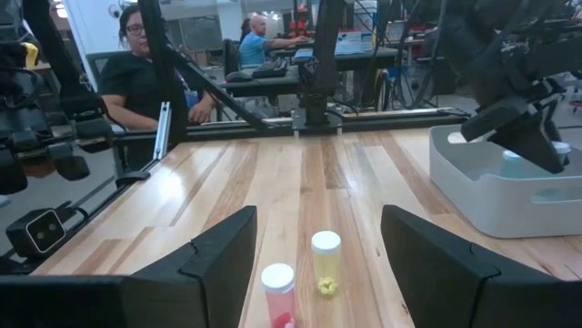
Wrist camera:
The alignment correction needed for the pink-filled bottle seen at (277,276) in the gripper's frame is 22 millimetres left and 110 millimetres down.
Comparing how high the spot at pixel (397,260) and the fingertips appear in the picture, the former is lower.
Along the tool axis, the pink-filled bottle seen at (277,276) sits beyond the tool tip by 93 millimetres.
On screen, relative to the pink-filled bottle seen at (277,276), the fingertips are higher.
